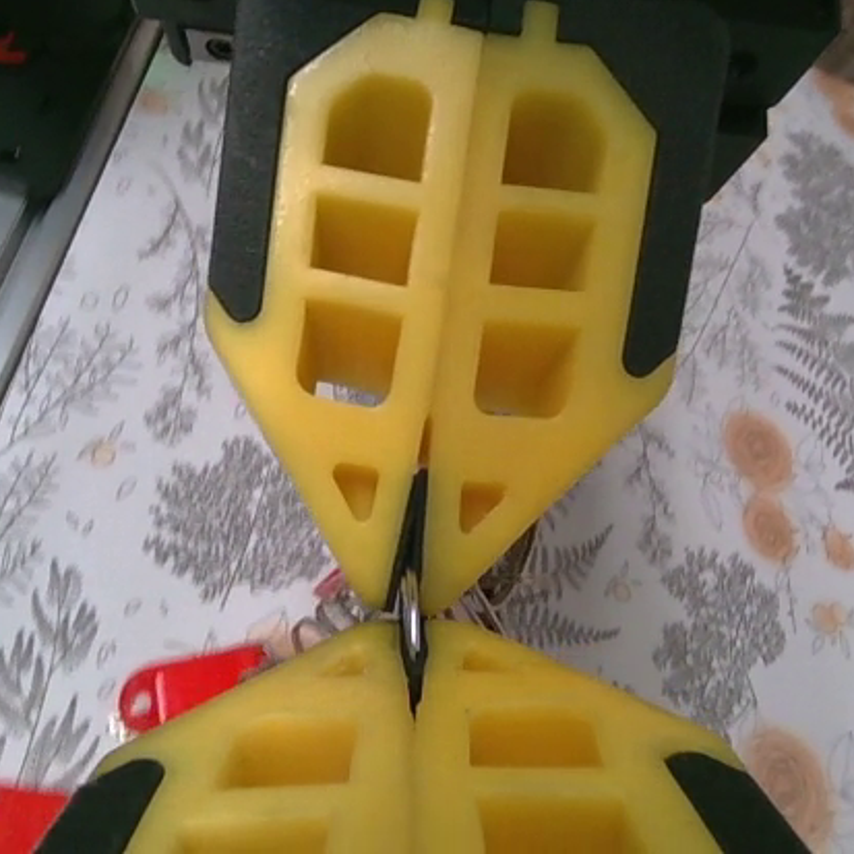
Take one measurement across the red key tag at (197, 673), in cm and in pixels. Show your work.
Actual size ≈ 4.5 cm
Opposite edges: (121, 711), (258, 643)
Size in pixels = √((258 - 121)² + (711 - 643)²) = 153 px
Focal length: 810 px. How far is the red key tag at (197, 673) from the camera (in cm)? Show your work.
Distance from the camera = focal length · actual size / size in pixels = 810 · 4.5 / 153 = 23.8 cm
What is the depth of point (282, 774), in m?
0.07
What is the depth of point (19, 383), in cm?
27.8
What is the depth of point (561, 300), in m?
0.09
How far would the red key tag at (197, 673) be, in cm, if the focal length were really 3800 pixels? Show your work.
Distance from the camera = focal length · actual size / size in pixels = 3800 · 4.5 / 153 = 111.8 cm
